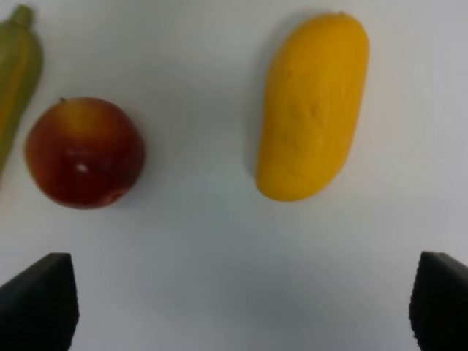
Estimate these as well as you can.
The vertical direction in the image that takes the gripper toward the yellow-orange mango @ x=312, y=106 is up.
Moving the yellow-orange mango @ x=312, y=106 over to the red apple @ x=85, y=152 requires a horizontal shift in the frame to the left.
